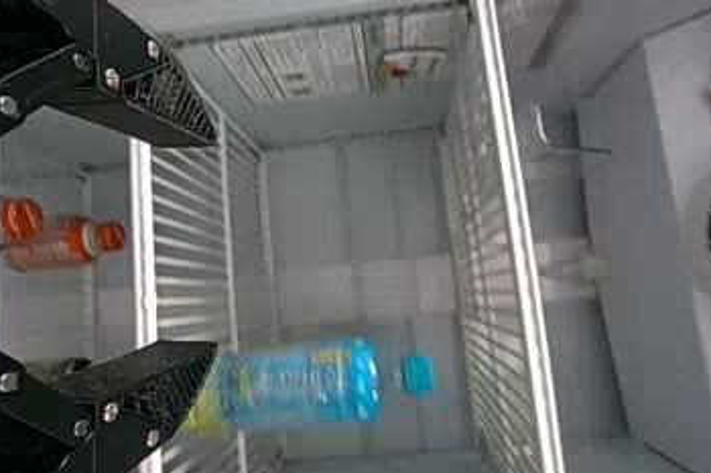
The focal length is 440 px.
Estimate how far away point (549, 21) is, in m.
0.421
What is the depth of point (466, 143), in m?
0.485
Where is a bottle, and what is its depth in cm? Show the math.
Position in the image: (76, 238)
Endpoints: (61, 218), (66, 266)
Size in pixels = √((66 − 61)² + (266 − 218)²) = 48 px
True size ≈ 5.9 cm
Distance from the camera = focal length × true size / size in pixels = 440 × 5.9 / 48 = 54.1 cm
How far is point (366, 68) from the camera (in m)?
0.474
